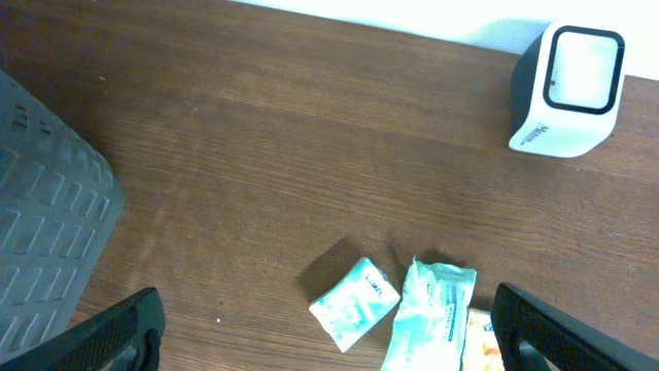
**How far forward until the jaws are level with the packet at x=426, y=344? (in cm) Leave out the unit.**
13.7

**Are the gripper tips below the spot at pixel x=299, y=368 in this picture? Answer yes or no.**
no

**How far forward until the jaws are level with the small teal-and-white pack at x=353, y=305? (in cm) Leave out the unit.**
16.4

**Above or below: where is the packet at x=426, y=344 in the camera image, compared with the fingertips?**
below

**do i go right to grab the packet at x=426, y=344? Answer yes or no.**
yes

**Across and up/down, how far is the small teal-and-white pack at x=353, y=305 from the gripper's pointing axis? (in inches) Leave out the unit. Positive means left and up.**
[-0.9, -6.6]

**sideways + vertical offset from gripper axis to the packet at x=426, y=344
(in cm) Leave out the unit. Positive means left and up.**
[-8.8, -18.9]

